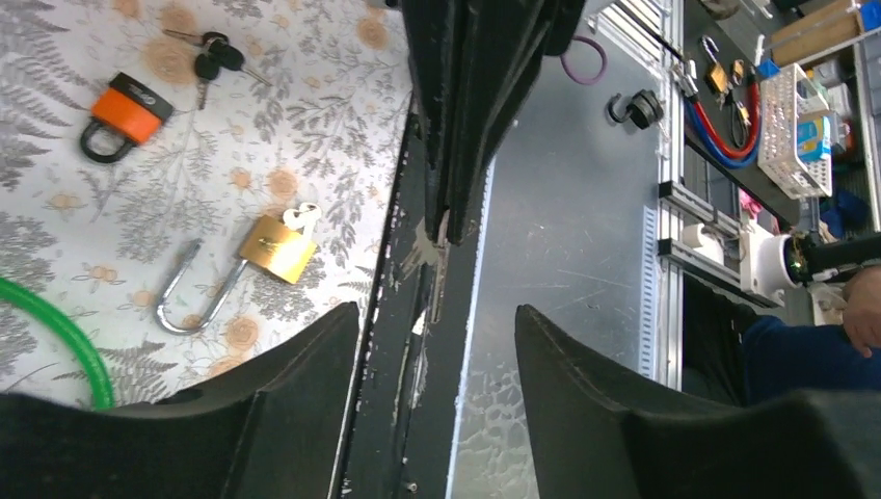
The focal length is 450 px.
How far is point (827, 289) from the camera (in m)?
3.458
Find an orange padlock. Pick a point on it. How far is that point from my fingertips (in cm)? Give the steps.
Where the fingertips would meet: pixel (436, 310), depth ≈ 14.9 cm
Orange padlock: pixel (130, 109), depth ≈ 35.9 cm
Forward = object depth - fingertip depth = 35.9 - 14.9 = 21.0 cm
Right of the fingertips ≈ -25.1 cm
Down from the fingertips ≈ -13.6 cm
Straight-line distance = √(forward² + right² + down²) = √(21.0² + (-25.1)² + (-13.6)²) = 35.4 cm
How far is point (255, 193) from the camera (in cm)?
42.5
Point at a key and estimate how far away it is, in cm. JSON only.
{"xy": [228, 54], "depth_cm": 42.3}
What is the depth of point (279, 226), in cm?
41.6
